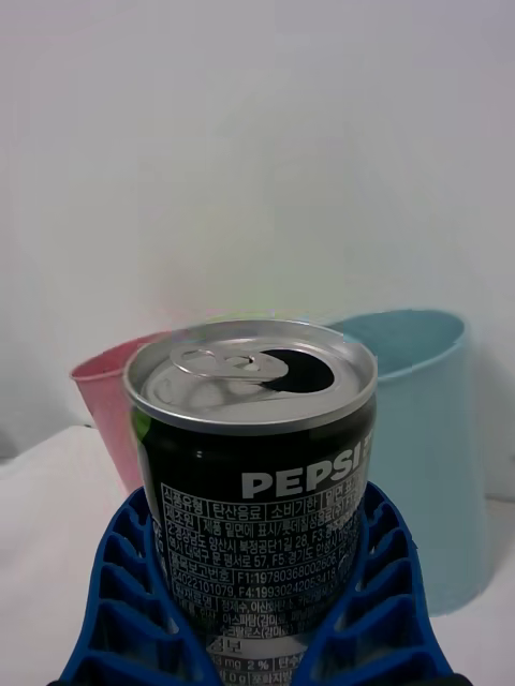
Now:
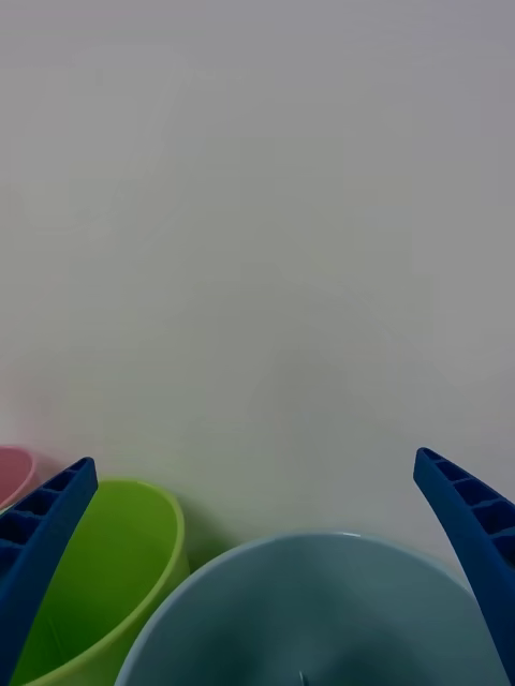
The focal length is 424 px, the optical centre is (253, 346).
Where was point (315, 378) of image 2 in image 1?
[358, 233]
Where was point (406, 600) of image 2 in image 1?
[419, 342]
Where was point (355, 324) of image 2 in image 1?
[376, 196]
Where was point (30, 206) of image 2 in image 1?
[179, 171]
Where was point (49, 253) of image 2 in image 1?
[193, 198]
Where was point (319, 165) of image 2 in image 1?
[347, 113]
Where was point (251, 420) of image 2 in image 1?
[325, 270]
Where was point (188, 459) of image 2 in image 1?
[288, 309]
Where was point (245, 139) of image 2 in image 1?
[307, 107]
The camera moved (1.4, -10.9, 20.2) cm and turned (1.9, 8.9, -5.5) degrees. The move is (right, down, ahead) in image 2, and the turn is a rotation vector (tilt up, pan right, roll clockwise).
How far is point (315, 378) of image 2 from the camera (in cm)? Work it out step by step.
In image 1: (358, 233)
Lens distortion: small
Without the rotation = (358, 233) rotated by (-1.9, -8.9, 5.5) degrees = (299, 258)
Parallax in y = 258 - 378 = -120 px
Pixels from centre = 258 - 346 = -88 px
Depth = (focal length × move down - pixels from centre × move ahead) / parallax = (424 × (-10.9) - (-88) × 20.2) / (-120) = (-4621.6 - (-1777.6)) / (-120) = -2844 / (-120) = 23.7 cm
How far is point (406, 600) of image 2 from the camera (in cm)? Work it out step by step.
In image 1: (419, 342)
Lens distortion: too large to triangulate
Estimated depth ≈ 21.4 cm
